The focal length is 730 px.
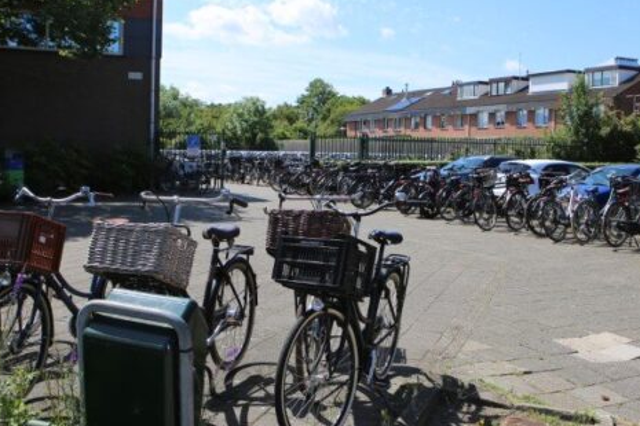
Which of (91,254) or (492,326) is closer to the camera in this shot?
(91,254)

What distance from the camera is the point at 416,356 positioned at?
17.9 feet

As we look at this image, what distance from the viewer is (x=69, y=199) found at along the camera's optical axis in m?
4.70

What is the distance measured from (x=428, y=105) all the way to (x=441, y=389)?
6595cm

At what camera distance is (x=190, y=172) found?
21.9 metres

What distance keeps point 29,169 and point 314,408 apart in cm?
1633

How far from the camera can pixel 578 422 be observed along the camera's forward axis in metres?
4.07

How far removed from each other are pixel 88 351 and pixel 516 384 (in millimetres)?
3261

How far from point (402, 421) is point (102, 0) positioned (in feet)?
52.9

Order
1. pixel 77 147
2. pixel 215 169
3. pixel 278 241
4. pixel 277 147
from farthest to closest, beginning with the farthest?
pixel 277 147 → pixel 215 169 → pixel 77 147 → pixel 278 241

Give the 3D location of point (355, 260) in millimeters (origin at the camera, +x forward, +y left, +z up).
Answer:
(3778, -185, -244)

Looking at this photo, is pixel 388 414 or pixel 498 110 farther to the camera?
pixel 498 110

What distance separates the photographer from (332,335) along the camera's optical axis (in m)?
3.82

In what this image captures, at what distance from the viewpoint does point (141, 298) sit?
2511 millimetres

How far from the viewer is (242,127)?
201 ft

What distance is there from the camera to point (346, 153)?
28449 millimetres

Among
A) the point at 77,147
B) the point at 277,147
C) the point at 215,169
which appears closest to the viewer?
the point at 77,147

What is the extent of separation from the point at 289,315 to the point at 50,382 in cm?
316

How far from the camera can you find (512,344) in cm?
590

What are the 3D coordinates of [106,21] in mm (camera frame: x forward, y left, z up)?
(17871, 5248, 4729)

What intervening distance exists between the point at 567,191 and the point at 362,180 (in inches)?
275

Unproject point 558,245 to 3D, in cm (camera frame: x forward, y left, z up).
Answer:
(1240, -406, -55)

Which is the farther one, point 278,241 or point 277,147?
point 277,147
